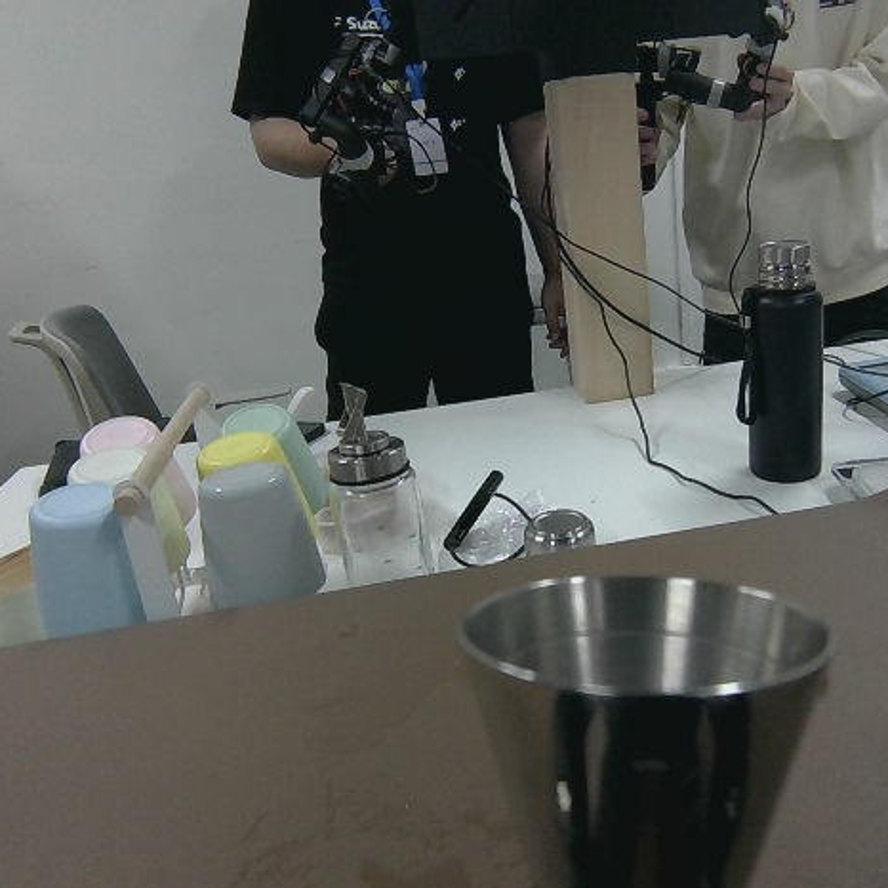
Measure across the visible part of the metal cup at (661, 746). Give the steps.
Real size ~ 6.8 cm
Edge pixels: (494, 746), (795, 746)
Size in the image = 795 - 494 = 301 px
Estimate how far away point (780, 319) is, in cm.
81.2
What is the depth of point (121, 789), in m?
0.382
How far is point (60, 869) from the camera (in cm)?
34.2
